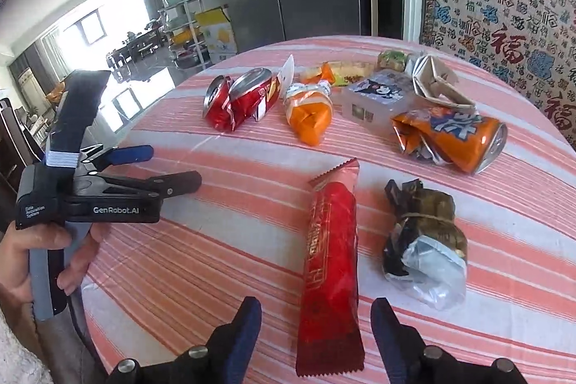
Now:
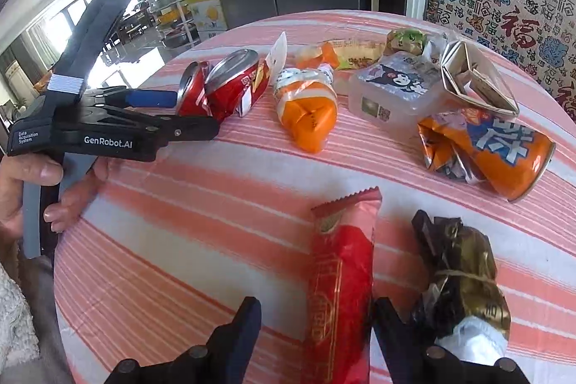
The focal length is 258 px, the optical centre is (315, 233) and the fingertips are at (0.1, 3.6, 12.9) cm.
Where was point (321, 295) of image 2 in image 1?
[316, 226]
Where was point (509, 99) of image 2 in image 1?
[467, 96]
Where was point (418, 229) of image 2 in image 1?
[388, 192]
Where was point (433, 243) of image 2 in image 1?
[397, 198]
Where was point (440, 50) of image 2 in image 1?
[414, 65]
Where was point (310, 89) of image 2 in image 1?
[311, 98]
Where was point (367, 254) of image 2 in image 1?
[349, 201]
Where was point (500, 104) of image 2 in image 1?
[460, 101]
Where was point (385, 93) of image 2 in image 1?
[369, 99]
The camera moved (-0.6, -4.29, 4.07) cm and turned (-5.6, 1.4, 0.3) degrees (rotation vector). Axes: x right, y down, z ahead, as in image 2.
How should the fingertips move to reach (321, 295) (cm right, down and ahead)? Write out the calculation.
Match in image 1: (316, 226)
Lens distortion: small
With the camera's turn undone = (316, 226) rotated by (5.6, -1.4, -0.3) degrees = (310, 201)
Parallax in y = 201 − 295 = -94 px
Pixels from centre = 201 − 233 = -32 px
Depth = (focal length × move down − pixels from centre × move ahead) ÷ parallax = (258 × (-4.29) − (-32) × 4.07) ÷ (-94) = (-1106.82 − (-130.24)) ÷ (-94) = -976.58 ÷ (-94) = 10.4 cm
Right of the camera = (x − centre x) × depth ÷ focal length = (321 − 315) × 10.4 ÷ 258 = 0.2 cm
Down from the camera = (y − centre y) × depth ÷ focal length = (295 − 233) × 10.4 ÷ 258 = 2.5 cm
From the fingertips = (right, down, depth) − fingertips = (0.2, 2.5, 10.4) − (0.1, 3.6, 12.9) = (0.1, -1.1, -2.5) cm
Between the fingers? maybe
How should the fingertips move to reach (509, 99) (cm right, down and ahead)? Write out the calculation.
Match in image 1: (467, 96)
Lens distortion: too large to triangulate
Estimated depth ≈ 11.7 cm
Right of the camera ≈ 12.8 cm
Down from the camera ≈ -8.9 cm
From the fingertips = (right, down, depth) − fingertips = (12.8, -8.9, 11.7) − (0.1, 3.6, 12.9) = (12.7, -12.5, -1.2) cm
Between the fingers? no
